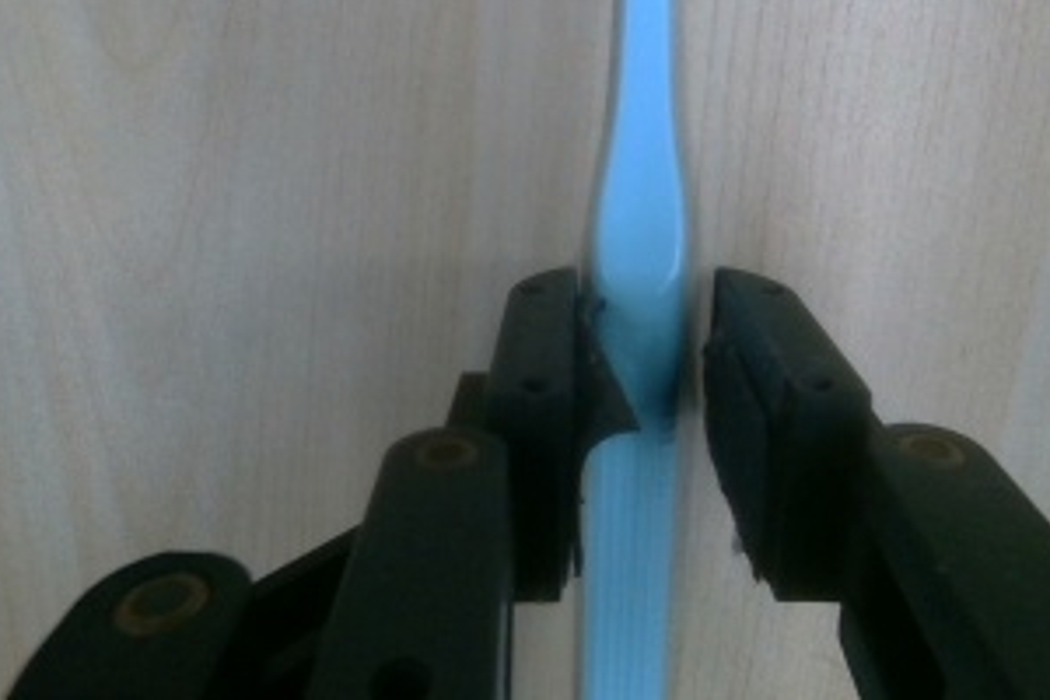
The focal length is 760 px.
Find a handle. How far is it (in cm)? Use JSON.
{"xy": [638, 124], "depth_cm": 10.7}
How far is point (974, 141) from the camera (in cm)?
10.8
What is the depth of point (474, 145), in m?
0.110
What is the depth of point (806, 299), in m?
0.115
